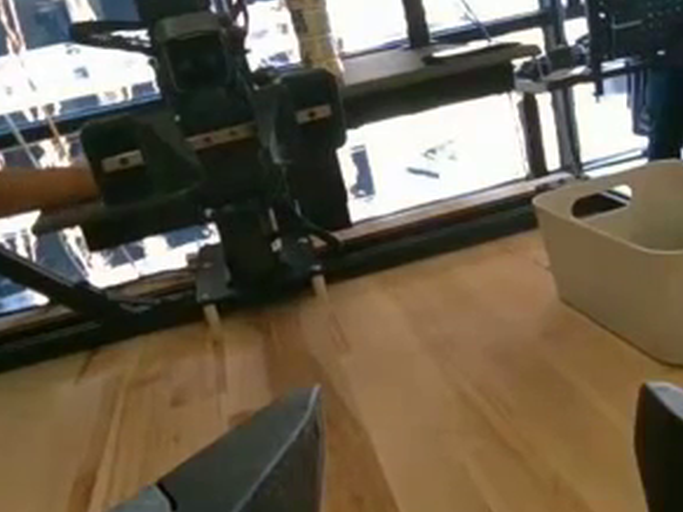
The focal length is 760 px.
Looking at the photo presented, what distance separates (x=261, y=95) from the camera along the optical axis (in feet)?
1.961

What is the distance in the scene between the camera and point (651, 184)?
0.638m

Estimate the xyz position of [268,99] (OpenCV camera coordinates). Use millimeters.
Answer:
(-54, -119, 596)

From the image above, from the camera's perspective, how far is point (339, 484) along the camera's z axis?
43.4cm

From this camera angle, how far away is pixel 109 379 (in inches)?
26.34

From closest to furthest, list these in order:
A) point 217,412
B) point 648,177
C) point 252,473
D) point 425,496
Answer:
point 252,473 < point 425,496 < point 217,412 < point 648,177

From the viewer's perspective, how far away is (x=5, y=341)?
2.578ft

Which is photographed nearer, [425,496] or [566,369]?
[425,496]

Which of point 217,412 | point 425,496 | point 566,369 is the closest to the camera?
point 425,496

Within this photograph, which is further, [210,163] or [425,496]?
[210,163]

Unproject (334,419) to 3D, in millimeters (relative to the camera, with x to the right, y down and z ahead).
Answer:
(-4, 110, 511)

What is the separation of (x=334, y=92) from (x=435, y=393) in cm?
24.9

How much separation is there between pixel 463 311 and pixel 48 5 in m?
2.951

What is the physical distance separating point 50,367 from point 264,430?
0.695 meters

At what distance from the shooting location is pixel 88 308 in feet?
2.482

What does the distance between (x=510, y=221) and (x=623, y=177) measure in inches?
6.65

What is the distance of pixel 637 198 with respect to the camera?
2.137ft

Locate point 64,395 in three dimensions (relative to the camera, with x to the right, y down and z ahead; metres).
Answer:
(-0.230, 0.118, 0.657)

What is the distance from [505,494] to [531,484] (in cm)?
1.5

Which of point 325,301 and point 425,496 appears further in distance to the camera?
point 325,301

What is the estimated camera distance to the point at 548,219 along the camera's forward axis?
58.7 centimetres

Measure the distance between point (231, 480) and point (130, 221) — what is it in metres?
0.593

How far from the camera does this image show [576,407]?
1.482 feet
